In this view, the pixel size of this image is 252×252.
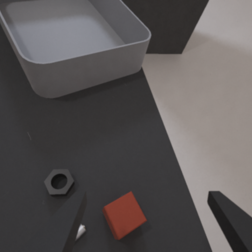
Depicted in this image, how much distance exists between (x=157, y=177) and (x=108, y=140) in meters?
0.099

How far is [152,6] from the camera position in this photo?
1142 millimetres

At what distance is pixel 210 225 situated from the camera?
2.859 feet

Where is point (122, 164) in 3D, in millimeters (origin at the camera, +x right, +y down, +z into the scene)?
(-6, 60, 283)

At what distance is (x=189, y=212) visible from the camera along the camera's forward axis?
0.864 ft

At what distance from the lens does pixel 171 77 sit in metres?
1.375

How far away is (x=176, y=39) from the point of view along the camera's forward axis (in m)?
1.402

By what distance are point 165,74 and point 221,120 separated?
52.7 centimetres

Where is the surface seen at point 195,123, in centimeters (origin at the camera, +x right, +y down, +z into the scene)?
(46.3, -1.4, 118.3)

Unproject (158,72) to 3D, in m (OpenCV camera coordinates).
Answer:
(0.249, -0.414, 1.379)

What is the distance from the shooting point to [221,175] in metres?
1.021

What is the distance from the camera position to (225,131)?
3.915ft

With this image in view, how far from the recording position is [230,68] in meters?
1.577

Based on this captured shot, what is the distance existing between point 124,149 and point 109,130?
43 mm

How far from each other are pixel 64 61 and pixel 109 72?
0.096 m

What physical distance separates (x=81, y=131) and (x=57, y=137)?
38 millimetres

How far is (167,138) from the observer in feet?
1.056

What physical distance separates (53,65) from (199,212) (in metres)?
0.947
